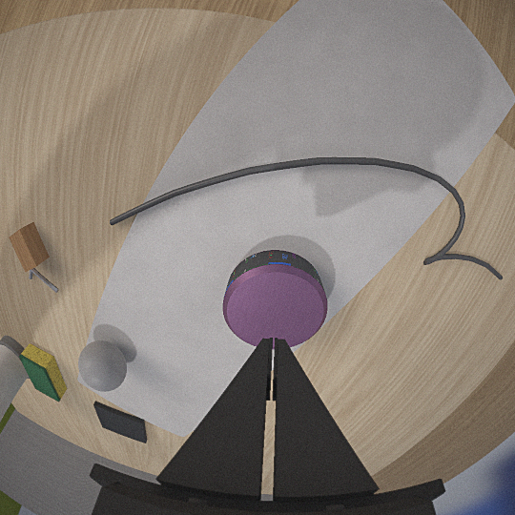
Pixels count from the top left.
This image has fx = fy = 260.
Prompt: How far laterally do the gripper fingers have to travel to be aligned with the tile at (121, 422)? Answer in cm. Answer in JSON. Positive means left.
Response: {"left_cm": 27}

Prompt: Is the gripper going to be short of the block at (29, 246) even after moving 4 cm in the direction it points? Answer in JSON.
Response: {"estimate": true}

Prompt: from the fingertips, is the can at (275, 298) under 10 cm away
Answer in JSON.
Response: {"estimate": true}

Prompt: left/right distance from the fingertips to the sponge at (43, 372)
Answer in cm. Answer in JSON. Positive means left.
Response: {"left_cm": 35}

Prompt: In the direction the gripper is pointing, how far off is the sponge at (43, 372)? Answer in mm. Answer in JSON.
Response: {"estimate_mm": 66}

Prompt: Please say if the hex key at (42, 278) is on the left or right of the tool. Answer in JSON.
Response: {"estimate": "left"}

